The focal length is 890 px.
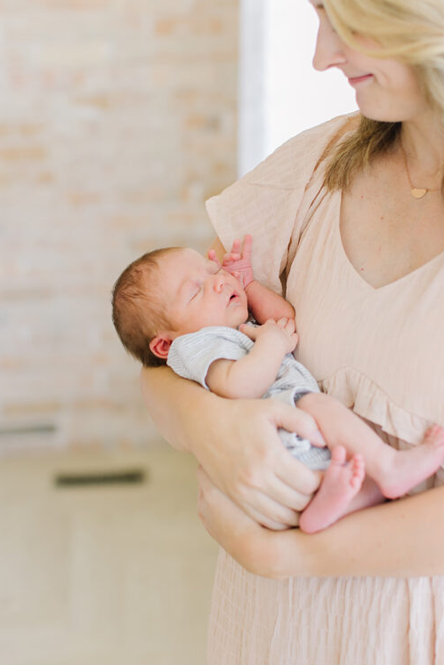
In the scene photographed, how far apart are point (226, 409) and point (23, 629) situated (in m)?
1.81

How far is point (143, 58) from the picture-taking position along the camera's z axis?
3.23 metres

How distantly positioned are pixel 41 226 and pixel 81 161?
0.29m

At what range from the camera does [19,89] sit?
10.7 feet

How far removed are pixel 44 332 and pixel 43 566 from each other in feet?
3.08

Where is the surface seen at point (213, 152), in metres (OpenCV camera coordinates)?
(-0.03, -0.68, 3.33)

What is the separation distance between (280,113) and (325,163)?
93 cm

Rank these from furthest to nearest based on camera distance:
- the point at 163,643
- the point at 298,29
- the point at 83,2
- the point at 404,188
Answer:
the point at 83,2 → the point at 163,643 → the point at 298,29 → the point at 404,188

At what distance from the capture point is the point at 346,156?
131 cm

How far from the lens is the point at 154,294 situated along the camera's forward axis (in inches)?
55.6

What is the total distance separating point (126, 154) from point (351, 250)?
2221mm

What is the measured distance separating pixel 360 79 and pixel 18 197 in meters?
2.46

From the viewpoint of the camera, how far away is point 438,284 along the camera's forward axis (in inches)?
43.3

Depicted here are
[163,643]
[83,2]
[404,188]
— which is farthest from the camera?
[83,2]

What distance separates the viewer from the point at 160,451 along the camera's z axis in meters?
3.64

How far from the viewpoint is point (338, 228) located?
127cm

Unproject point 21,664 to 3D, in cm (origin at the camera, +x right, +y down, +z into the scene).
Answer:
(-56, 94, 255)

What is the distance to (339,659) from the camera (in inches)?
46.4

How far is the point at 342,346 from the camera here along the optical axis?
3.89ft

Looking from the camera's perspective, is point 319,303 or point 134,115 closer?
point 319,303

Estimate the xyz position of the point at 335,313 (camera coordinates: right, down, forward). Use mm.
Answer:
(155, -26, 1206)

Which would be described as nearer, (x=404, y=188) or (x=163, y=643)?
(x=404, y=188)
